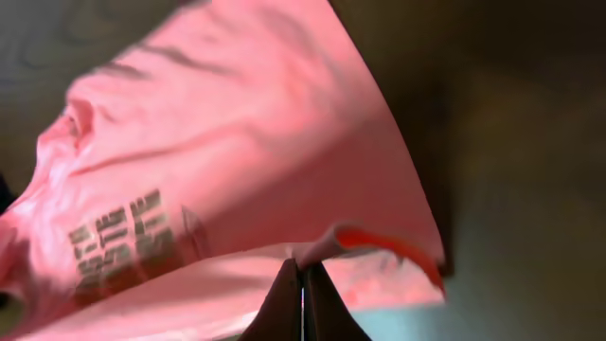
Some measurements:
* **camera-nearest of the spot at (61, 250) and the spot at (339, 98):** the spot at (339, 98)
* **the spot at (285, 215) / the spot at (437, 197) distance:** 5 inches
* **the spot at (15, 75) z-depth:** 19 inches
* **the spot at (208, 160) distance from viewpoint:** 12 inches
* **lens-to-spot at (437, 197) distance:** 8 inches
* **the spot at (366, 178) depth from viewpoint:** 9 inches
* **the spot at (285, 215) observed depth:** 11 inches
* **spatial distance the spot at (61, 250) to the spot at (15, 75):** 11 inches
